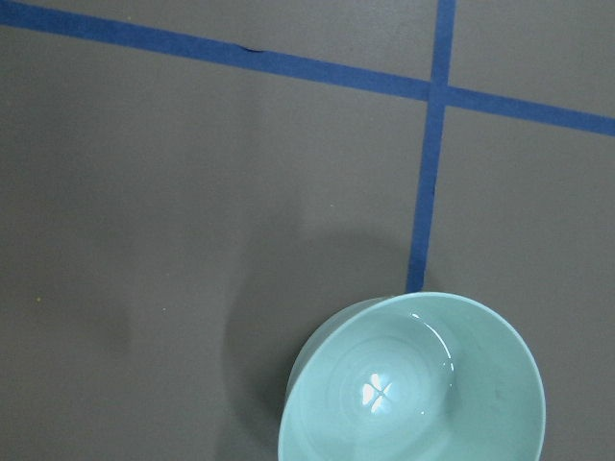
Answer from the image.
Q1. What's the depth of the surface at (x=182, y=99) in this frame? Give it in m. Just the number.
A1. 0.198

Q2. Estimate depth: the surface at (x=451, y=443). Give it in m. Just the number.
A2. 0.229

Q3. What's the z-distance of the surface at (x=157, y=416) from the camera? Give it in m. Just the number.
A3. 0.205

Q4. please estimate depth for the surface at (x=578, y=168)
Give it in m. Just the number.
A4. 0.246

